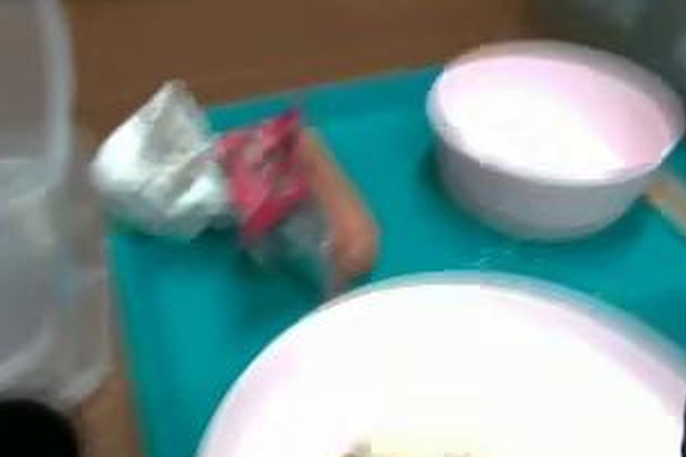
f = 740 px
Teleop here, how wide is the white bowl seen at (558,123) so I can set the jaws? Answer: 11.9 centimetres
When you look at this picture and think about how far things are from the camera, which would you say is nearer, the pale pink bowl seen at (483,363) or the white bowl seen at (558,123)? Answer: the pale pink bowl
